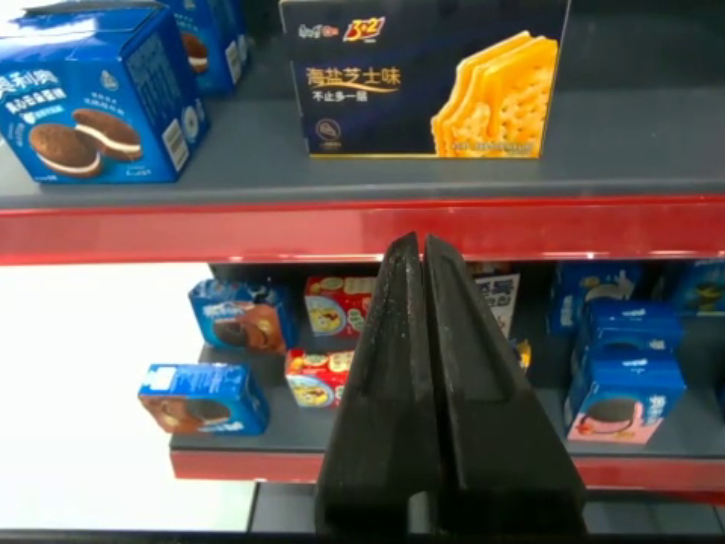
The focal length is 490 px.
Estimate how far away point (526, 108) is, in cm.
23.8
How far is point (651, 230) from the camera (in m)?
0.230
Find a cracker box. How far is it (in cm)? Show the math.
Location: (425, 73)
Edge pixels: (295, 79), (553, 79)
Size in the image = 553 - 295 = 258 px
Physical size: about 12.0 cm
Distance = focal length * physical size / size in the image = 490 * 12.0 / 258 = 22.8 cm
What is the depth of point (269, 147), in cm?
26.0
